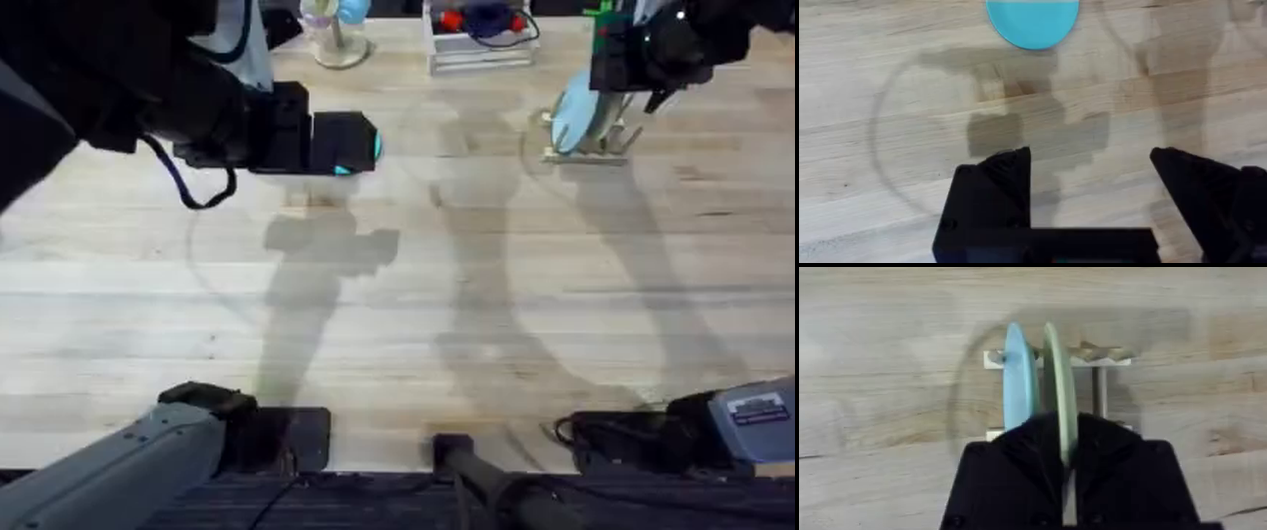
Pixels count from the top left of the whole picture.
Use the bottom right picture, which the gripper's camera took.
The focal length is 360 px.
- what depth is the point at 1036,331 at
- 313 mm
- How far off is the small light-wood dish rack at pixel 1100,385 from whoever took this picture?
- 313 mm
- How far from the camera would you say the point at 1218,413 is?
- 323 mm
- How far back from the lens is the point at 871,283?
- 308 mm
